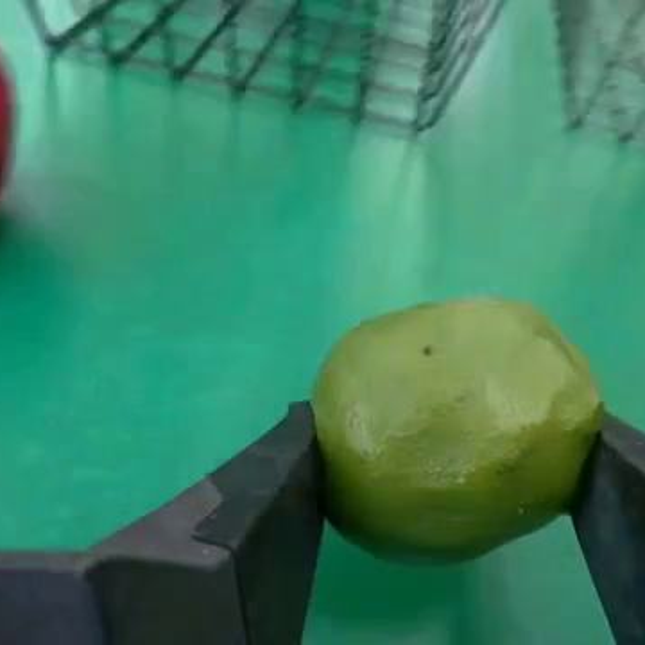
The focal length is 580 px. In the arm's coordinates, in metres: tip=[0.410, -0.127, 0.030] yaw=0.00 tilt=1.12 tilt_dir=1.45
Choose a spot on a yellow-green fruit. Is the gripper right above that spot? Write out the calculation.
Yellow-green fruit: pixel (457, 409)
Spot straight below the gripper: (447, 429)
Offset right in the picture ≈ -0.006 m
Offset up in the picture ≈ -0.013 m (measured parallel to the ground, though from here the point appears above the landing spot)
Picture right, in the arm's axes = (cos(yaw), sin(yaw)) = (cos(0.00), sin(0.00)) = (1.000, 0.000)
Picture up, in the arm's axes = (-sin(yaw), cos(yaw)) = (0.000, 1.000)
Move = offset right · picture right + offset up · picture up = -0.006 · (1.000, 0.000) + (-0.013) · (0.000, 1.000) = (-0.006, -0.013) m
Target = tip + move = (0.410, -0.127) + (-0.006, -0.013) = (0.404, -0.140) m
Distance to move = √((-0.006)² + (-0.013)²) = 0.014 m
Lined up (within 0.02 m)? 0.014 < 0.02, so yes
